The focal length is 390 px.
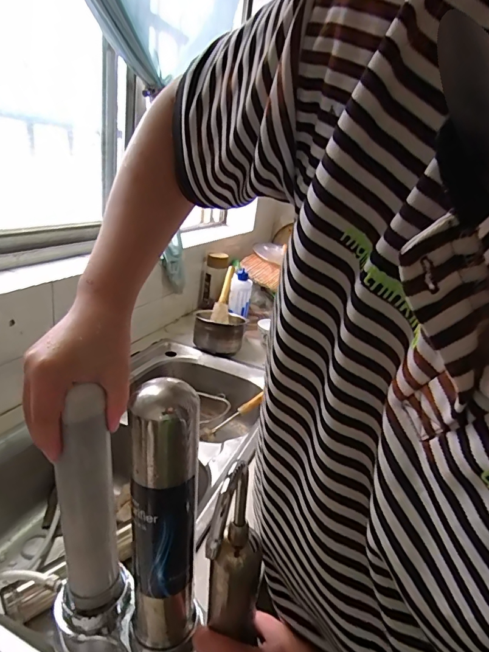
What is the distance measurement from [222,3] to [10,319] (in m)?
1.081

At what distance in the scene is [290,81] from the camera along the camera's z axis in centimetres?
24.2

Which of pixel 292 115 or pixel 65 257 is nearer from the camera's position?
pixel 292 115

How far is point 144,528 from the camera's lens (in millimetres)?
320

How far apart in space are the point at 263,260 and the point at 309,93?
1357mm

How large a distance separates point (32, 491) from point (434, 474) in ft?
2.452

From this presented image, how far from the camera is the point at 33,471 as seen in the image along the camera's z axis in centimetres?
71.3

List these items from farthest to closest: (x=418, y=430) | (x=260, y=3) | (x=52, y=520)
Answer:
(x=260, y=3) > (x=52, y=520) > (x=418, y=430)

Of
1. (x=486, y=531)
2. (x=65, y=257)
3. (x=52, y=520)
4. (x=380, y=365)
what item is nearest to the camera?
(x=486, y=531)

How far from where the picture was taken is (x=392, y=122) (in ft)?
0.665

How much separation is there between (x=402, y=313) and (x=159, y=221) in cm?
25.9

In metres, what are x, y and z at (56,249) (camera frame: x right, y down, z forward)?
(-0.436, -0.178, 0.917)

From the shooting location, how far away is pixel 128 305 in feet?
1.162

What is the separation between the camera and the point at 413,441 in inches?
8.00

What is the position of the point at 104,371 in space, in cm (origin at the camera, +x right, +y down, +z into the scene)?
(-12.0, 3.9, 33.8)

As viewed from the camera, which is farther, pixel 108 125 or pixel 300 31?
pixel 108 125

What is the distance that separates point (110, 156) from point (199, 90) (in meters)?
0.842

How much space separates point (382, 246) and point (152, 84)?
1032mm

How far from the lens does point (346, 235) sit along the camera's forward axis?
231mm

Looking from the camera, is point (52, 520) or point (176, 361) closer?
point (52, 520)

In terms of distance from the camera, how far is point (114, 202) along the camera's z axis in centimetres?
37.1

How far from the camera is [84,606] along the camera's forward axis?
0.389 meters

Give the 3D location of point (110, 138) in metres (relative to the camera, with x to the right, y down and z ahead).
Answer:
(-0.349, -0.488, 1.026)
